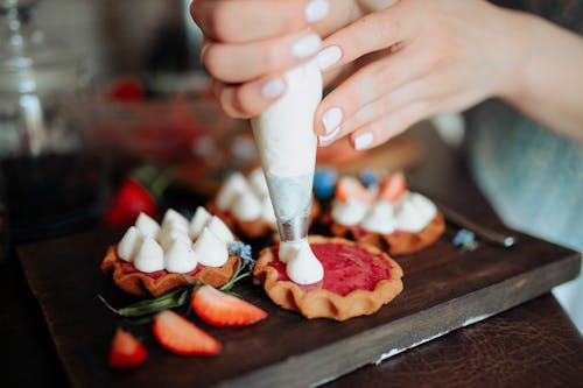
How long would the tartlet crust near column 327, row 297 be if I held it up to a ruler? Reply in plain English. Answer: Along its longest axis, the tartlet crust near column 327, row 297 measures 8.3 centimeters.
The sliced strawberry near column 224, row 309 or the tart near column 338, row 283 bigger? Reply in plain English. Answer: Of the two objects, the sliced strawberry near column 224, row 309 and the tart near column 338, row 283, the larger is the tart.
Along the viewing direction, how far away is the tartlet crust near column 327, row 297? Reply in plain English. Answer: In this image, the depth of the tartlet crust near column 327, row 297 is roughly 50.7 centimeters.
